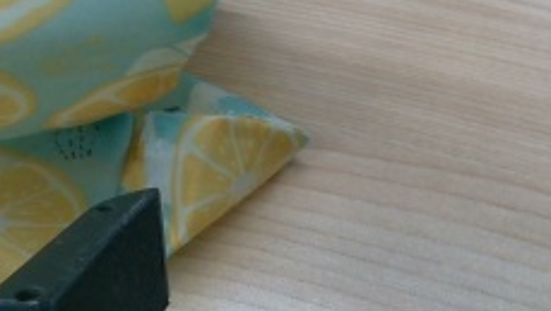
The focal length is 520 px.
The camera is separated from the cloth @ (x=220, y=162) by 15cm.
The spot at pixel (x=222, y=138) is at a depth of 15cm.
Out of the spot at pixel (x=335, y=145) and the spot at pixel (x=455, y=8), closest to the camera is the spot at pixel (x=335, y=145).
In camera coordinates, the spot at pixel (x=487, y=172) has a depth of 16cm.
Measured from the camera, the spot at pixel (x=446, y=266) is 15cm away.
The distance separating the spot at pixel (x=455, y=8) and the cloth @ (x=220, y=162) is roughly 12cm.
